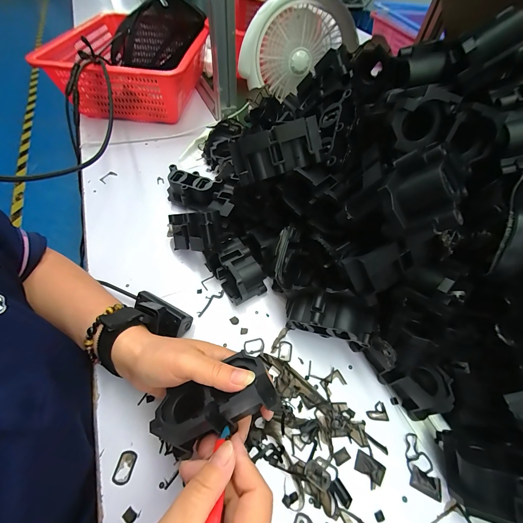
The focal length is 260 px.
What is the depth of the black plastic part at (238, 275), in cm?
35.0
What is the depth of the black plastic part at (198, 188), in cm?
43.2
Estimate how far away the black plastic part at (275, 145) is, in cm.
29.6
